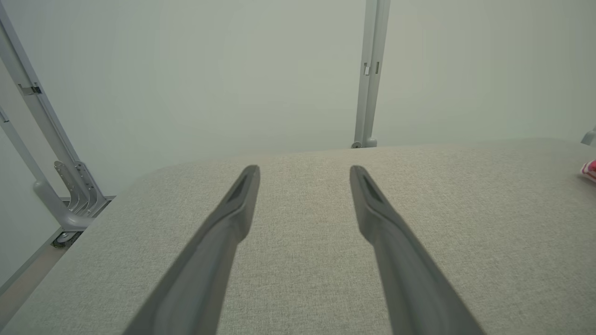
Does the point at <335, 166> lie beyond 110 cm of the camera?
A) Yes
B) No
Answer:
B
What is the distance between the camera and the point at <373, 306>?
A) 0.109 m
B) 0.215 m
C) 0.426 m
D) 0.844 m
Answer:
B
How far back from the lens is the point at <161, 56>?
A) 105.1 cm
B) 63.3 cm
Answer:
B
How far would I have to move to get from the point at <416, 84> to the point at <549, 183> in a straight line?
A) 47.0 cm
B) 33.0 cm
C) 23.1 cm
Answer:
A
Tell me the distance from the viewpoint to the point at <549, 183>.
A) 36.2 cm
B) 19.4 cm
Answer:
A
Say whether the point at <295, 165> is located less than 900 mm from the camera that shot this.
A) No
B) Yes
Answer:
B
